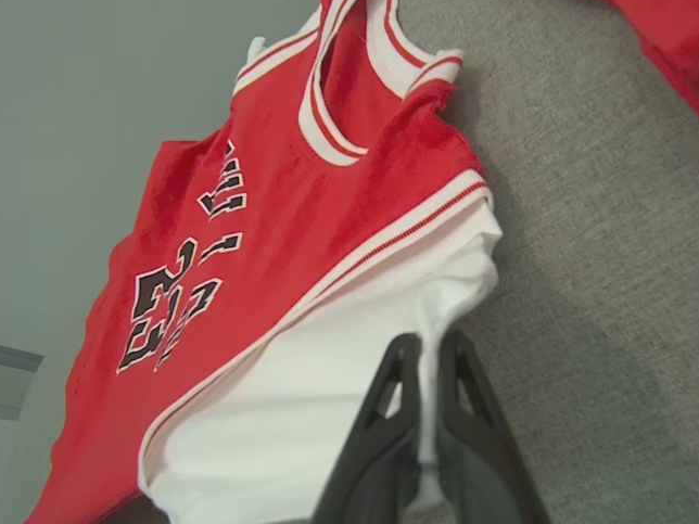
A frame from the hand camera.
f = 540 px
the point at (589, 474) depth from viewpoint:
14.2 cm
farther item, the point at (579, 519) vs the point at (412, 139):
the point at (412, 139)
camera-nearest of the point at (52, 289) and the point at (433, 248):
the point at (433, 248)
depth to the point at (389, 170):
21.0 cm
